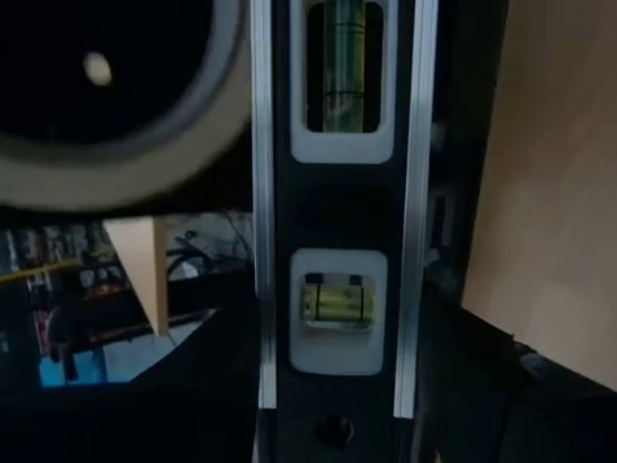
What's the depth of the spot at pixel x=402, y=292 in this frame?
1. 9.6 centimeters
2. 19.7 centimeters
1
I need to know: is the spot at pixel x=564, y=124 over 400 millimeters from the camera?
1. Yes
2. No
2
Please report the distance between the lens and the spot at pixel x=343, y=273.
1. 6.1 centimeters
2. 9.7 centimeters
2
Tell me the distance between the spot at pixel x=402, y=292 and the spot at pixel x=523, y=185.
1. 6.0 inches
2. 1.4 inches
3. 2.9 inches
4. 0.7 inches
1
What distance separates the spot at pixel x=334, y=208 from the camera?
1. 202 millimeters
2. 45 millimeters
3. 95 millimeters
3
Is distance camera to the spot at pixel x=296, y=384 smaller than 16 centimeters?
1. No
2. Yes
2
